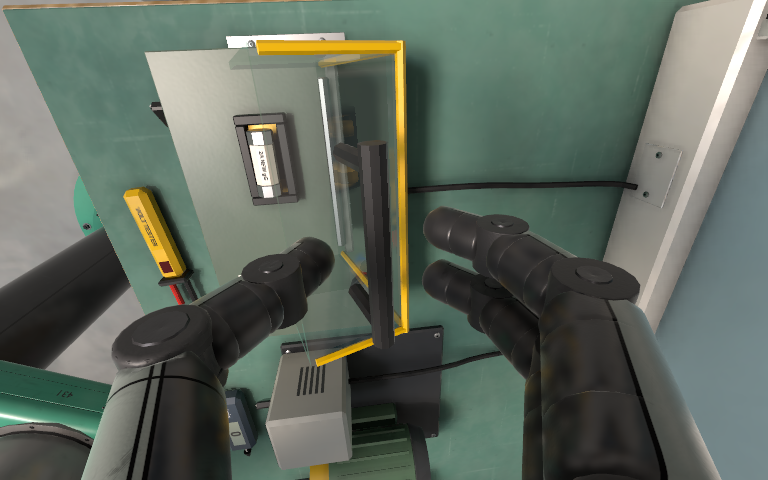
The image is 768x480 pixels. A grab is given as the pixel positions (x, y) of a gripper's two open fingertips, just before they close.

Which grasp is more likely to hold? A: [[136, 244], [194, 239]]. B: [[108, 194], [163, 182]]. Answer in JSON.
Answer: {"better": "A", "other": "off_balance"}

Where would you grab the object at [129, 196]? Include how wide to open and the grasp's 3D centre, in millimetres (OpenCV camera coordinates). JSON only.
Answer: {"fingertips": [[126, 218], [197, 253]], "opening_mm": 87, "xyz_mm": [-278, -4, 408]}

